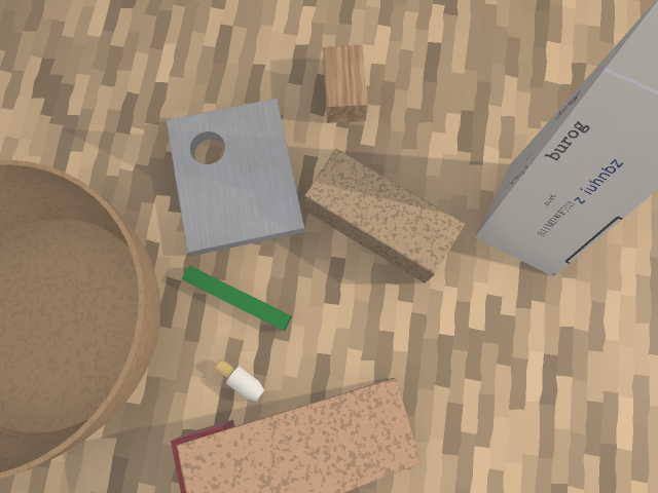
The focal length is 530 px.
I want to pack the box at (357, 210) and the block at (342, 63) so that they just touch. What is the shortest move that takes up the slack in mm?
40

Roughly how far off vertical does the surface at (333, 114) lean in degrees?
0

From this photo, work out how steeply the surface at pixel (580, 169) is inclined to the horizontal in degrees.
72

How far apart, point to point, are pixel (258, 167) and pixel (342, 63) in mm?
105

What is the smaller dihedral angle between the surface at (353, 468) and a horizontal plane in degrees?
19

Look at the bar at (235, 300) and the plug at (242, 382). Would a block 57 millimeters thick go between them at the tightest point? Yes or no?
No

